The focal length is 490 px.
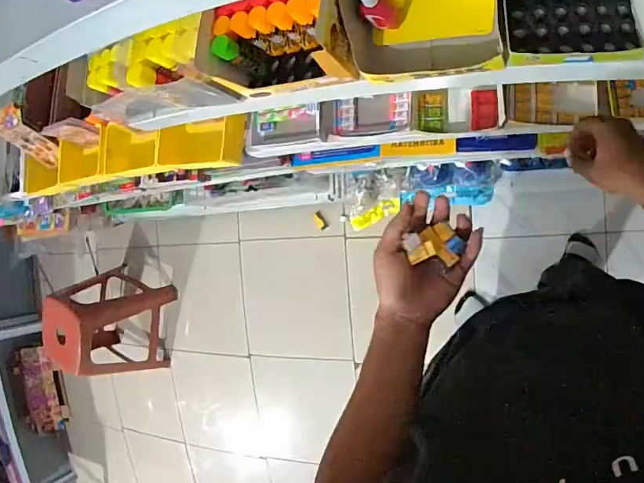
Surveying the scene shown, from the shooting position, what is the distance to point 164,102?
556mm

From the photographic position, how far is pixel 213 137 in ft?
3.082

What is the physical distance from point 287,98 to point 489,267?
1067 millimetres

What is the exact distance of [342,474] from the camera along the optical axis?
45.3 cm

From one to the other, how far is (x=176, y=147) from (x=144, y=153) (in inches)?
3.42

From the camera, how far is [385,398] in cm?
47.3

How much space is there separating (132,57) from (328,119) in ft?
1.289

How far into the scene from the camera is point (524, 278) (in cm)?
134.9

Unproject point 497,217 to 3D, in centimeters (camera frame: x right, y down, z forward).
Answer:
(50.9, -6.9, 134.9)

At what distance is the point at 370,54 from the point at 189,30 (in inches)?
7.27

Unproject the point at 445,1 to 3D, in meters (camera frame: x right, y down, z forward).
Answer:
(0.107, -0.232, 0.419)

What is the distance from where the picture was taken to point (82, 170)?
1.182m

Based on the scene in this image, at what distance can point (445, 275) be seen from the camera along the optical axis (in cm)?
50.3

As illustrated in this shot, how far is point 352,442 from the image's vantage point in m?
0.467

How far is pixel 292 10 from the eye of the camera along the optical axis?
0.412 m

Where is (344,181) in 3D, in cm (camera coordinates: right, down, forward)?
(6.0, -16.5, 135.2)
